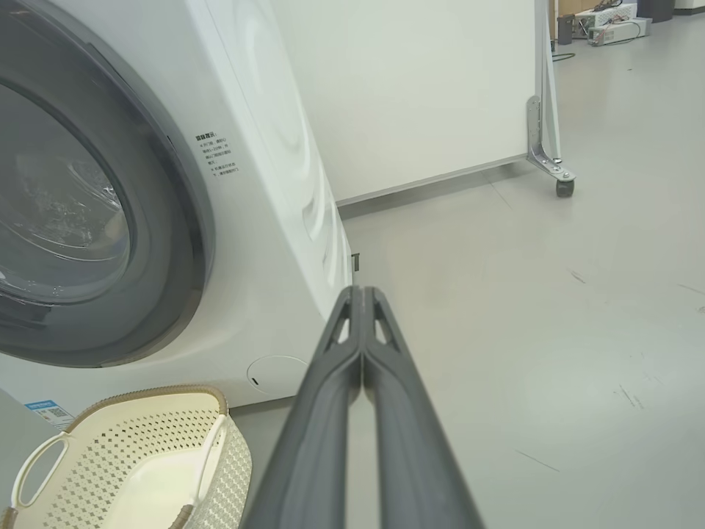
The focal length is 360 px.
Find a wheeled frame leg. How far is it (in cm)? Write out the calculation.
Location: (539, 159)
Opposite edges: (527, 115), (564, 196)
Apparent size = √((564 − 527)² + (196 − 115)²) = 89 px
Real size ≈ 24.4 cm
Depth = focal length × real size ÷ apparent size = 360 × 24.4 ÷ 89 = 98.7 cm
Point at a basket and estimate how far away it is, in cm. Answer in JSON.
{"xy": [150, 471], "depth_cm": 60.4}
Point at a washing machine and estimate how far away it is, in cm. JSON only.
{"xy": [69, 98], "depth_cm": 32.7}
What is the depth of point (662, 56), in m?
1.759
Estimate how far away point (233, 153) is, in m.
0.379
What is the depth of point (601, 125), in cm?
126.3
